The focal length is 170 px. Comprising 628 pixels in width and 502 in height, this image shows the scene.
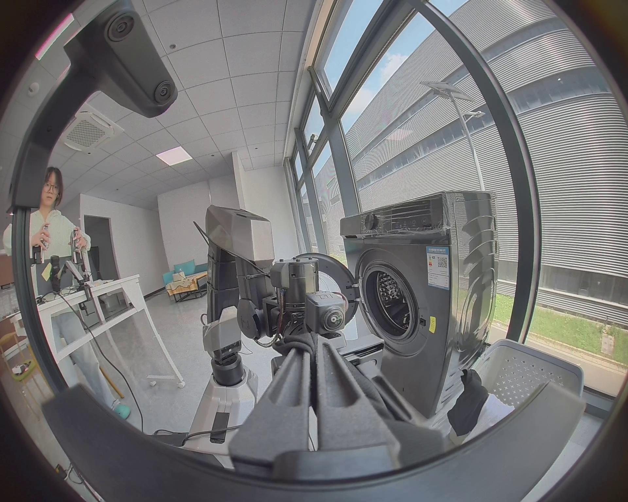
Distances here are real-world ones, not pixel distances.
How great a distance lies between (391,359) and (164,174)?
5.29 metres

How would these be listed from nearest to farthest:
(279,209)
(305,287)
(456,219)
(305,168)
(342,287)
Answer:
1. (305,287)
2. (456,219)
3. (342,287)
4. (305,168)
5. (279,209)

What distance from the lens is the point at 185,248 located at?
4.40 meters

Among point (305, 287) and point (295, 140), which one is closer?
point (305, 287)

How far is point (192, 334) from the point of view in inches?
72.14

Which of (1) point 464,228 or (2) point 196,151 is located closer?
(1) point 464,228

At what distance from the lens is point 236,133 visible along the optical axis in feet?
8.91

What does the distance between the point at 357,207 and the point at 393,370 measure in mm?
1482

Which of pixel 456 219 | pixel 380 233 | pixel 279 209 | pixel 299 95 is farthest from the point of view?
pixel 279 209

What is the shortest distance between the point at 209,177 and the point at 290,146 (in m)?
2.49

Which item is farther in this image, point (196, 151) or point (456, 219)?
point (196, 151)

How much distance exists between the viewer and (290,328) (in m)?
0.20

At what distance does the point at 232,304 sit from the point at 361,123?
166.5 centimetres

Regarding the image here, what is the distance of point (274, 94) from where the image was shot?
1967 millimetres

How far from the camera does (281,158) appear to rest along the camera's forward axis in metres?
4.25

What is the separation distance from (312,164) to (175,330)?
3601 millimetres

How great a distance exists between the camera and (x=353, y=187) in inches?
67.13

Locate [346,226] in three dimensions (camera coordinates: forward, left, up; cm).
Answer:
(82.9, -16.4, 11.2)

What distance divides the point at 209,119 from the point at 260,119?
0.89 metres

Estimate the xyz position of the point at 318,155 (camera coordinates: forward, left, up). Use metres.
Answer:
(2.596, -0.079, 1.563)

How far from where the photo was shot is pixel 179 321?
7.434ft

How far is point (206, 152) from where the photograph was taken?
3012mm

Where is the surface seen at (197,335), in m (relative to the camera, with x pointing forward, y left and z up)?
(1.790, 1.499, -1.113)
